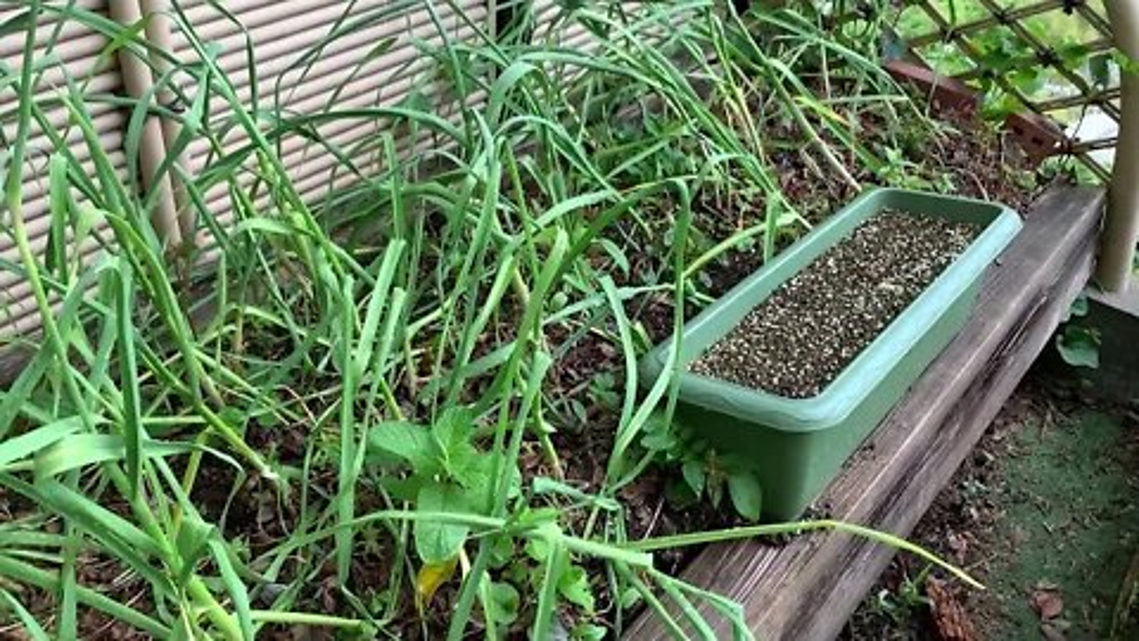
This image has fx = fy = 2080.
the green plastic planter box near 860,390 further than 5 m from cam
(Y/N)
Answer:
N.
Depth reading at the surface at 266,502?
Answer:
2.45 m.
What's the camera depth reading for the rim of planter box near 862,364?
Answer:
2.68 m.
how far away is the surface at 639,487 from the camera in this shot
Answer:
2.63 m.
how far between the green plastic planter box near 860,390 and the rim of planter box near 862,364
Answer:
0.07 m.
